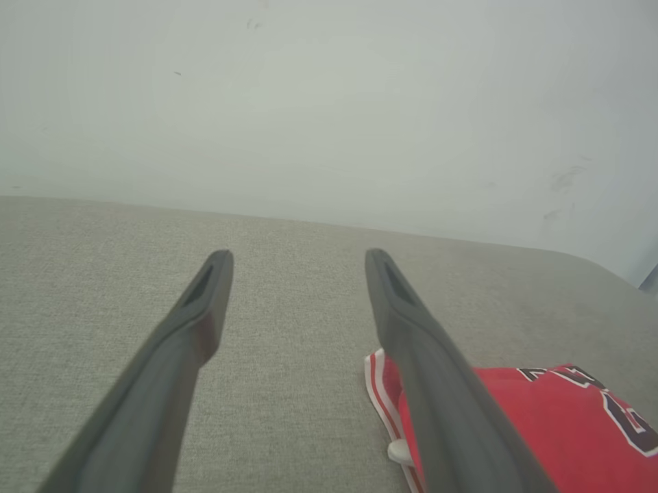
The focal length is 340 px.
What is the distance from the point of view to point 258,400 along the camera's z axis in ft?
0.75

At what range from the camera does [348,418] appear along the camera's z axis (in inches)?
9.25

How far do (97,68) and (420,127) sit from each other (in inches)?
22.02

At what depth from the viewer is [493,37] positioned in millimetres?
593

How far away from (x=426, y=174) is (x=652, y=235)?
2.506 ft

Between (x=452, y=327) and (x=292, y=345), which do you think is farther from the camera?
(x=452, y=327)

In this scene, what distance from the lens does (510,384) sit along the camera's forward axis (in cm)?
24.9

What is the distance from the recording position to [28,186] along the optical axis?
0.54 meters

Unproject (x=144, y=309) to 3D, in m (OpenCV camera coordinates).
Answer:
(-0.152, 0.052, 0.270)

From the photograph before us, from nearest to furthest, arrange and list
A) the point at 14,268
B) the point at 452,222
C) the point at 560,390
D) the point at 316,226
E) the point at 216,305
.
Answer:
1. the point at 216,305
2. the point at 560,390
3. the point at 14,268
4. the point at 316,226
5. the point at 452,222

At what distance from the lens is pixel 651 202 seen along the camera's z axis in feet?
2.89

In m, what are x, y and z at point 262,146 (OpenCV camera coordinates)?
(-0.121, -0.182, 0.597)

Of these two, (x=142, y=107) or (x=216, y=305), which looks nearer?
(x=216, y=305)

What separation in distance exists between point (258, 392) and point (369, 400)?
8.1 centimetres

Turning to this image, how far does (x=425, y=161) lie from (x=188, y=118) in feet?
1.50

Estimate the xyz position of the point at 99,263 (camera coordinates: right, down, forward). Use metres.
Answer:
(-0.220, 0.016, 0.308)

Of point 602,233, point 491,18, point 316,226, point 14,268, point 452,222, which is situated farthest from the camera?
point 602,233

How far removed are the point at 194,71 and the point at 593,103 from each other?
2.608ft

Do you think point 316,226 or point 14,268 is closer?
point 14,268

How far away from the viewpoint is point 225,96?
542 mm

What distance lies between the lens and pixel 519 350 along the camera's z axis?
33.9 cm

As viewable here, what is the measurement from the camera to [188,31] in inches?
19.13

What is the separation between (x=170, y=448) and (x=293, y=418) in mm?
181
